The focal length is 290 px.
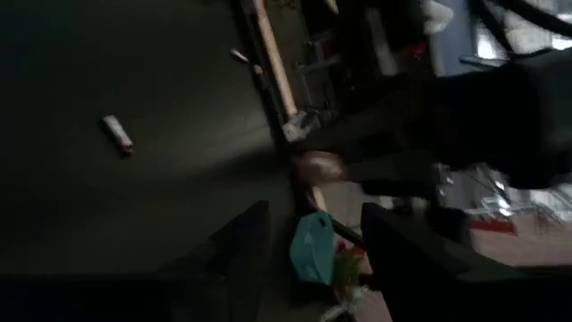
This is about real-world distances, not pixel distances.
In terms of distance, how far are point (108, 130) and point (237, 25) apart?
40.0 cm

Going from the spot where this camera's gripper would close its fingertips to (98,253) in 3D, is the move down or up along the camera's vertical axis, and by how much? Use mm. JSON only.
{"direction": "down", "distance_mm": 60}

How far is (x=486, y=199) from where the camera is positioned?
4128mm

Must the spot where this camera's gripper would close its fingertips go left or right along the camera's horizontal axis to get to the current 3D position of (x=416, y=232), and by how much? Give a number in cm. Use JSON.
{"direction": "right", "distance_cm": 2.5}

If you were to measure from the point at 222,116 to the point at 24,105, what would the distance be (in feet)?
0.89

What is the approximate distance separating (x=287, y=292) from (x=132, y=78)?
451 millimetres

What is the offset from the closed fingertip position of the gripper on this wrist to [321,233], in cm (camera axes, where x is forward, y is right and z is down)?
(58.3, 7.0, 14.7)

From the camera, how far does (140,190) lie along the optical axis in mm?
304

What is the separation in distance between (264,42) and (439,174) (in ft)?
1.89

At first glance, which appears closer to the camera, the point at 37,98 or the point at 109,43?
the point at 37,98

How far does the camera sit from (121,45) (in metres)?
0.32

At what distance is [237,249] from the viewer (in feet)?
0.22

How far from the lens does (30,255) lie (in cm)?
20.9

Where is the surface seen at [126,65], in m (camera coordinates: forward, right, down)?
(0.319, -0.179, -0.109)

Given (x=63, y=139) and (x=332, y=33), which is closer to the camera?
(x=332, y=33)

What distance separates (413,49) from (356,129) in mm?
68

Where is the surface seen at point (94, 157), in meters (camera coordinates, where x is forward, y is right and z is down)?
(0.266, -0.179, -0.005)

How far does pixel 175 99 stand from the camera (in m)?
0.38

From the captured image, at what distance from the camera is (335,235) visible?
716 mm

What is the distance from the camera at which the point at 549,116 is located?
141mm

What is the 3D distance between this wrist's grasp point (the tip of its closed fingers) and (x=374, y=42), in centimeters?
14.1

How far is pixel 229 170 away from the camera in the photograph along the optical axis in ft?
1.51

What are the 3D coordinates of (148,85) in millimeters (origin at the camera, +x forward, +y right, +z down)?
(343, -166, -93)

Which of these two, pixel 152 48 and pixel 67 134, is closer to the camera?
pixel 67 134

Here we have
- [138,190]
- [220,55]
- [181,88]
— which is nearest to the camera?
[138,190]

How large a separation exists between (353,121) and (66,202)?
0.781 feet

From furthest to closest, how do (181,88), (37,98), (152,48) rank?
(181,88) > (152,48) > (37,98)
